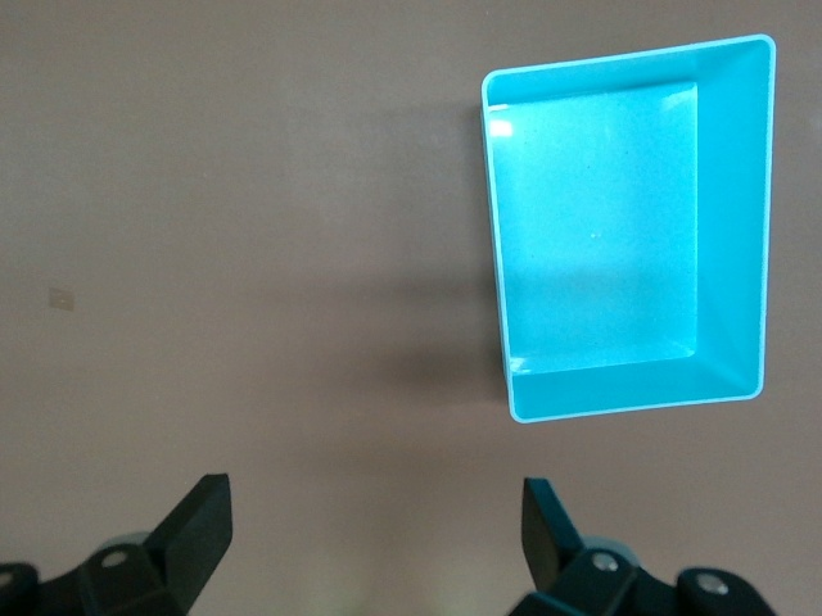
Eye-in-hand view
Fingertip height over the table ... 0.400m.
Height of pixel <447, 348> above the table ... 0.000m.
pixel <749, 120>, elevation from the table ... 0.078m.
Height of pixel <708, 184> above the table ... 0.019m.
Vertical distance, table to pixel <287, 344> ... 0.000m.
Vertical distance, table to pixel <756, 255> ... 0.090m.
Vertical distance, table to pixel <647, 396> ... 0.079m.
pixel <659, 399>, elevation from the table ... 0.088m.
